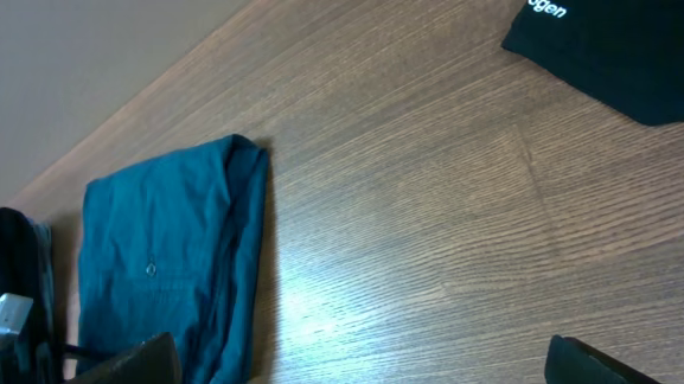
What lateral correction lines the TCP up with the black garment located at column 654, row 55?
160 millimetres to the right to line up with the black garment located at column 654, row 55.

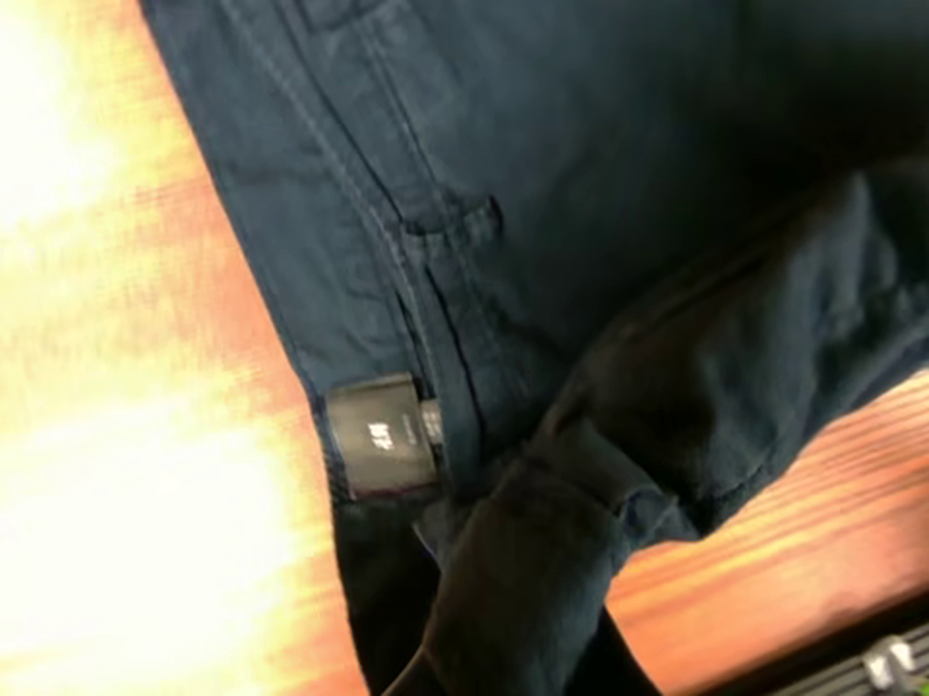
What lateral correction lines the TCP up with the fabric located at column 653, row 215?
45 millimetres to the right to line up with the fabric located at column 653, row 215.

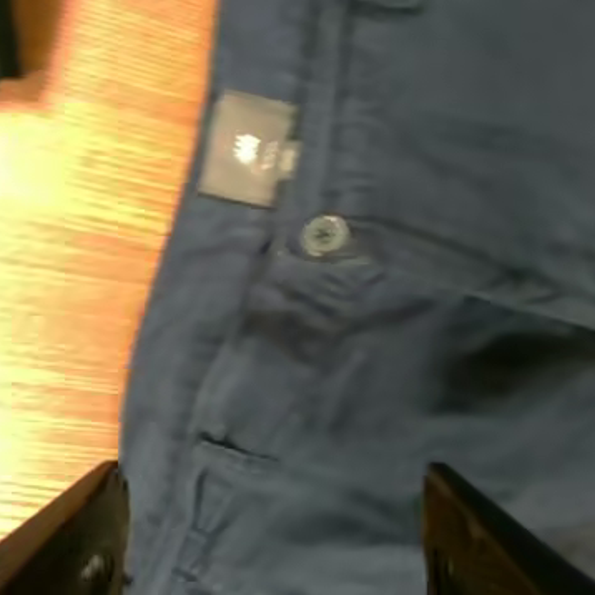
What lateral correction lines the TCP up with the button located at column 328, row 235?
22 millimetres to the right to line up with the button located at column 328, row 235.

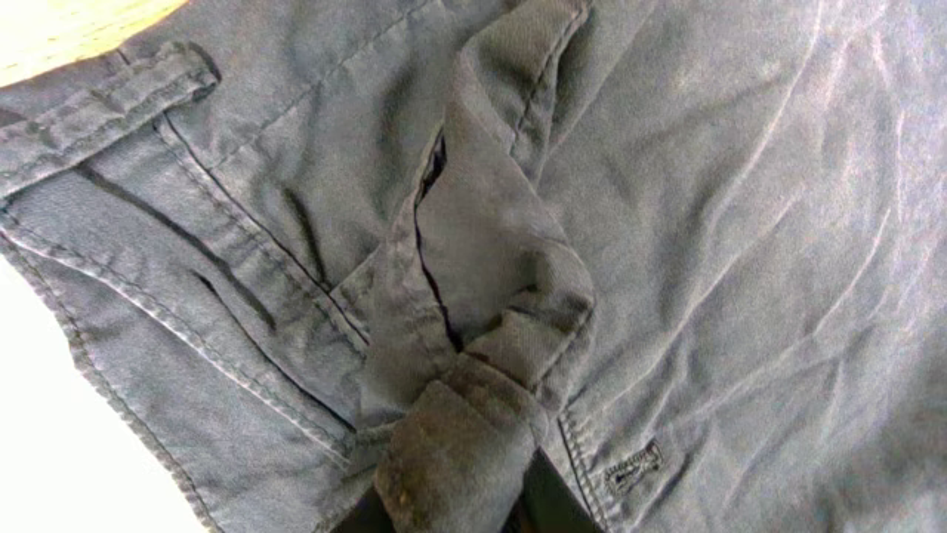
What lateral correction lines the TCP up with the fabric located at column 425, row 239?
12 millimetres to the left to line up with the fabric located at column 425, row 239.

